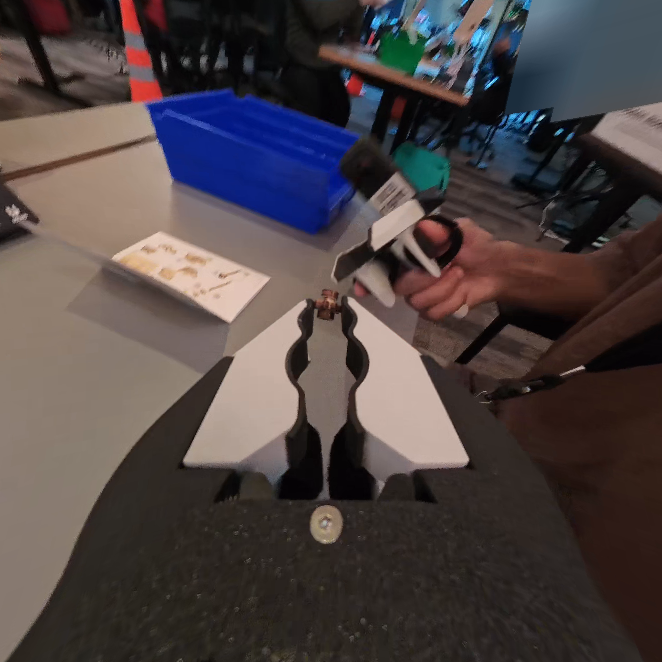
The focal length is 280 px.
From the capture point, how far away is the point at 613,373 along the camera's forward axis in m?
0.225

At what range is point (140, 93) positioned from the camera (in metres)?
1.477

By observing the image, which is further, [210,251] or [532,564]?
[210,251]

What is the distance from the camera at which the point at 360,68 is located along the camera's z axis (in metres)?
1.311

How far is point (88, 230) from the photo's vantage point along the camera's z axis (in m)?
0.346

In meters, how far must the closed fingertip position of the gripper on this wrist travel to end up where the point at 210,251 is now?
0.284

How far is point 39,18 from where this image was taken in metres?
2.898

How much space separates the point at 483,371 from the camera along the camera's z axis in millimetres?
1240

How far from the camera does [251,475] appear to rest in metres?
0.060

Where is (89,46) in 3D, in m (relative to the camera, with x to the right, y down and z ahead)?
(-2.647, -3.119, 3.044)

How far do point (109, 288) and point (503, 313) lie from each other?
0.478 metres

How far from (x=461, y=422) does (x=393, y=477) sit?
0.085 feet

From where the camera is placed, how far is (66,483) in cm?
18.7

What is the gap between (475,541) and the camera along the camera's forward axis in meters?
0.048

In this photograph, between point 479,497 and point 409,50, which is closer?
point 479,497

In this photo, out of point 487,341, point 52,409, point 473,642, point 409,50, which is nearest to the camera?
point 473,642

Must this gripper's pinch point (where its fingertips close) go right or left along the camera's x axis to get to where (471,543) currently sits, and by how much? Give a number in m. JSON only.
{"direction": "right", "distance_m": 0.024}

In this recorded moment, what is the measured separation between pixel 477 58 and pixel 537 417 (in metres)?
4.104

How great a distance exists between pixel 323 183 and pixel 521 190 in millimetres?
3634

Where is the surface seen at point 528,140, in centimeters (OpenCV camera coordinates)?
(316.1, -304.0, 444.0)

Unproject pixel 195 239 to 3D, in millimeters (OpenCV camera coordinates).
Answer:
(-185, -125, 379)

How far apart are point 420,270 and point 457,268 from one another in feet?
0.132

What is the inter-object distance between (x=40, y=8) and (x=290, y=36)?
335.8 cm

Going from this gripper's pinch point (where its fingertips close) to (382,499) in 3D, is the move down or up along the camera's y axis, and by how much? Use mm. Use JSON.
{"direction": "down", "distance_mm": 49}

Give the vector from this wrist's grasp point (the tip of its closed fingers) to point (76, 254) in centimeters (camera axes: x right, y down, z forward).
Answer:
(-29.1, -7.2, 16.4)

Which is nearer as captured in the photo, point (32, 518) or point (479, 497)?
point (479, 497)

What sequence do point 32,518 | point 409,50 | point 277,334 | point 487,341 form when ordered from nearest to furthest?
point 277,334 → point 32,518 → point 487,341 → point 409,50
